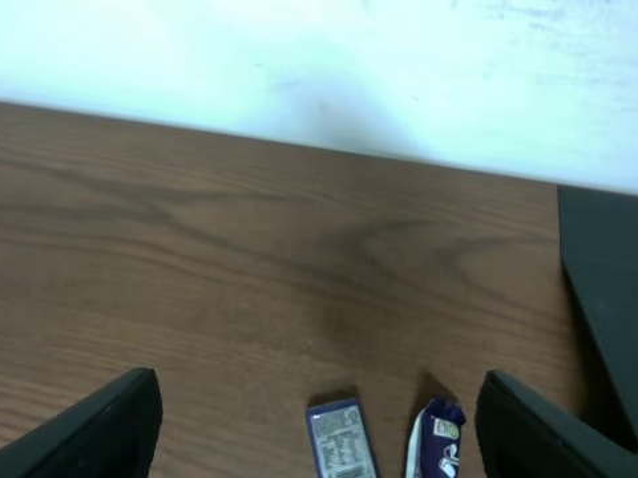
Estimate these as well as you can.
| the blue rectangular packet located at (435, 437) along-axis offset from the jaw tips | 13.2 centimeters |
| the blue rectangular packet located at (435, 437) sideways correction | 8.2 centimeters to the right |
